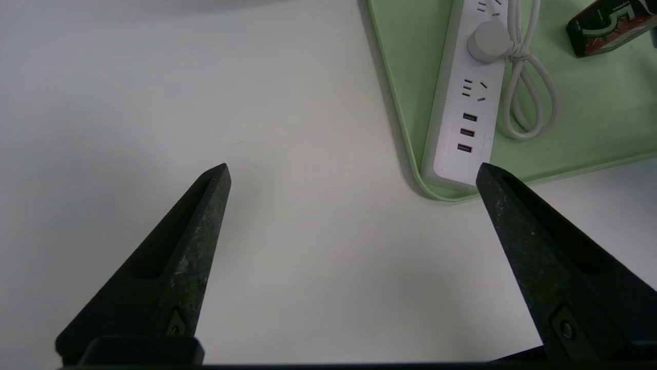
Q1. Range to the surface at x=251, y=90, in m? A rough figure will do. Return JSON.
A1. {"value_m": 0.31}

Q2. the depth at the surface at x=204, y=82, in m? A rough figure will do. Return JSON.
A2. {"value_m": 0.30}

Q3. What's the distance from my viewpoint to the surface at x=238, y=184, in m? A rough figure will do. Return JSON.
A3. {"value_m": 0.29}

Q4. How far away from the viewer does the surface at x=515, y=82 sit, in m? A rough figure will do. Return JSON.
A4. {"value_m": 0.30}

